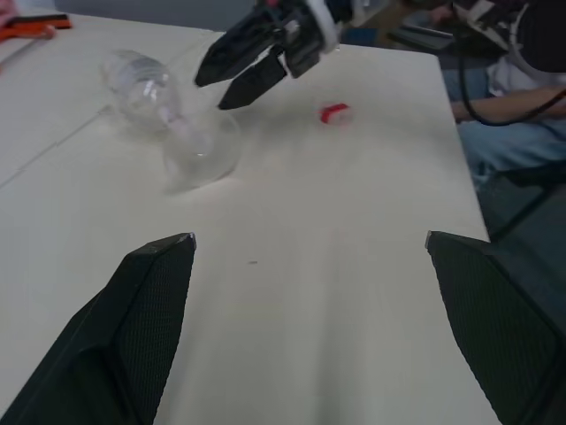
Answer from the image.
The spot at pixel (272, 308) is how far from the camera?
21.2 cm

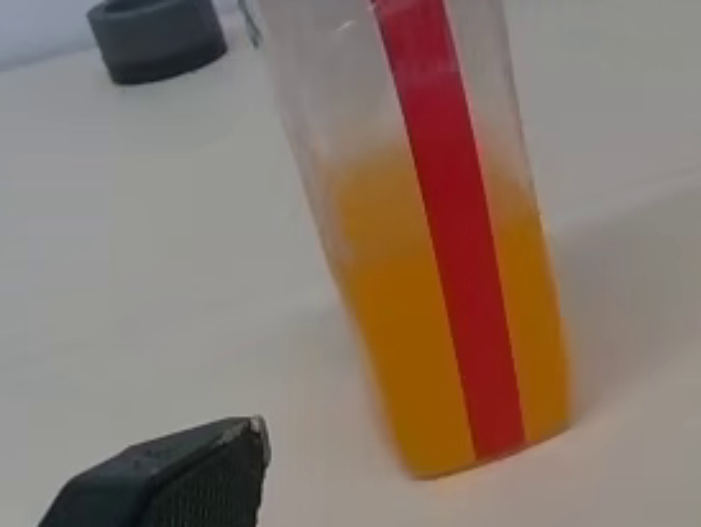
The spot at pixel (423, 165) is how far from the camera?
19.0 cm

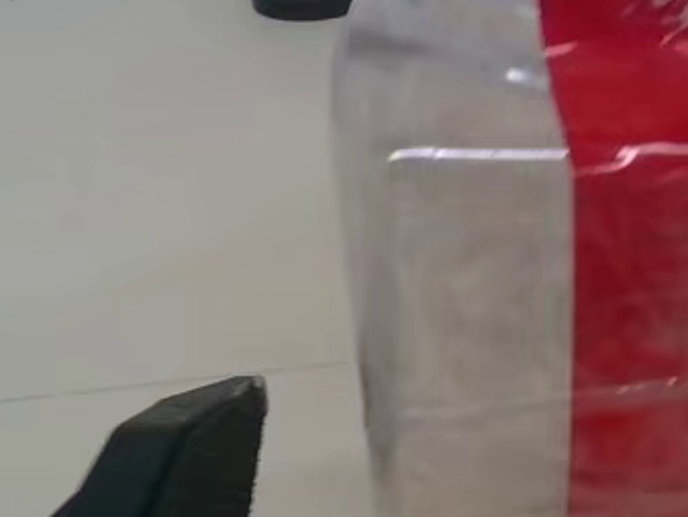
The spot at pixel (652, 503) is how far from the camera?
6.8 cm

